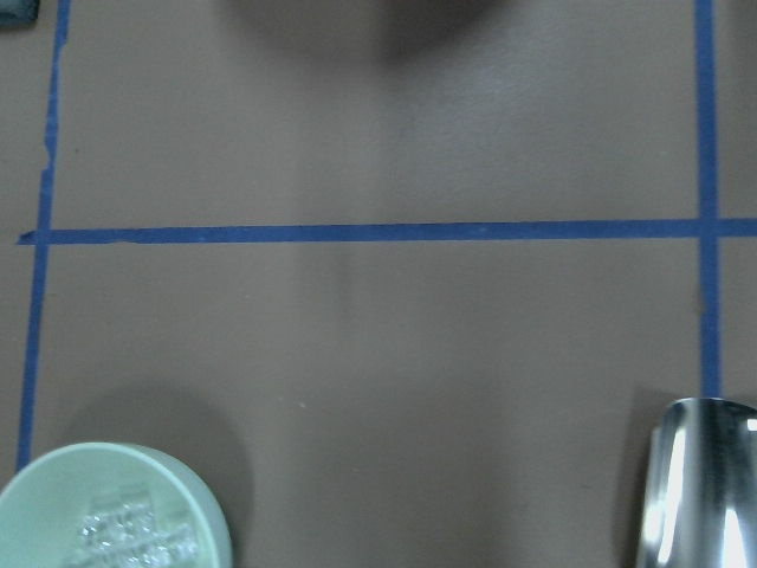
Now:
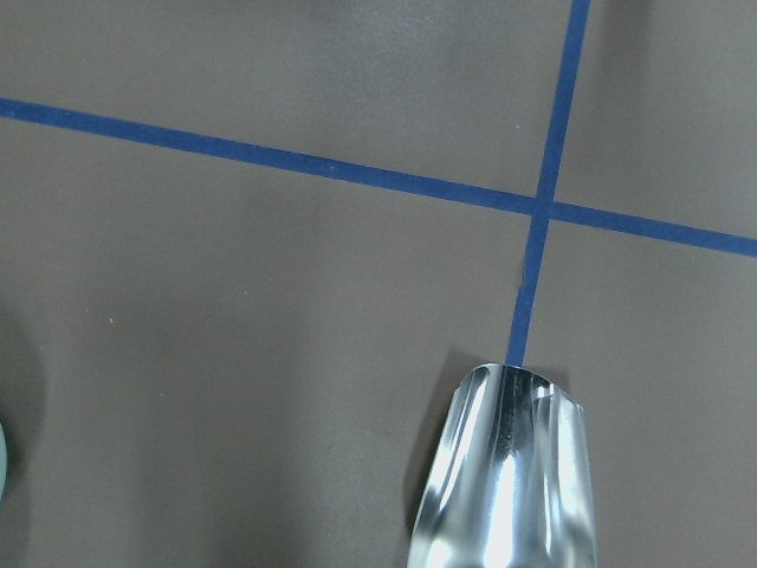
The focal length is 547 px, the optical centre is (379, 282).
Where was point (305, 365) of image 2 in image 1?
[488, 424]
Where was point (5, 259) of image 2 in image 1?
[210, 362]
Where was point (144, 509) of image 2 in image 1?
out of view
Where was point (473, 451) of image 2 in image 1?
[687, 497]
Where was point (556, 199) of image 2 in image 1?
[721, 216]
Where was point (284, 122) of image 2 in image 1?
[430, 197]
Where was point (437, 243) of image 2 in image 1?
[600, 283]
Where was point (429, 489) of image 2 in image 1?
[644, 542]
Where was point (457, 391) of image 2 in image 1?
[655, 433]
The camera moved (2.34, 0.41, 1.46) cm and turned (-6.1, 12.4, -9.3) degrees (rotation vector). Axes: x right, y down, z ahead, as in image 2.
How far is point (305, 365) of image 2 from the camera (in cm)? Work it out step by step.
In image 1: (488, 424)
Lens distortion: small
With the camera's turn undone = (488, 424) rotated by (6.1, -12.4, 9.3) degrees = (349, 367)
Disparity in x = 349 - 305 = 44 px
Pixels from centre = 349 - 379 = -30 px
Depth = (focal length * move right - pixels from centre * move ahead) / disparity = (547 * 2.34 - (-30) * 1.46) / 44 = (1279.98 - (-43.8)) / 44 = 1323.78 / 44 = 30.1 cm
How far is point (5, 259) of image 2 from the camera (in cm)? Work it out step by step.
In image 1: (210, 362)
Lens distortion: small
With the camera's turn undone = (210, 362) rotated by (6.1, -12.4, 9.3) degrees = (64, 267)
Disparity in x = 64 - 5 = 59 px
Pixels from centre = 64 - 379 = -315 px
Depth = (focal length * move right - pixels from centre * move ahead) / disparity = (547 * 2.34 - (-315) * 1.46) / 59 = (1279.98 - (-459.9)) / 59 = 1739.88 / 59 = 29.5 cm
